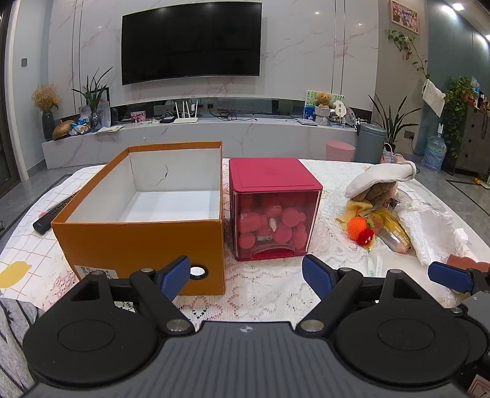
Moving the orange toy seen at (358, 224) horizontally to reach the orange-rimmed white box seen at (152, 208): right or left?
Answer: Left
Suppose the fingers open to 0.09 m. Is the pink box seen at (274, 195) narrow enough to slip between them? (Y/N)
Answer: N
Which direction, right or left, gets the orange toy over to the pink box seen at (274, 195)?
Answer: Left
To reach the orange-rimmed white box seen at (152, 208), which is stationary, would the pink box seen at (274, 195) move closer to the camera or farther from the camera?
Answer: Farther
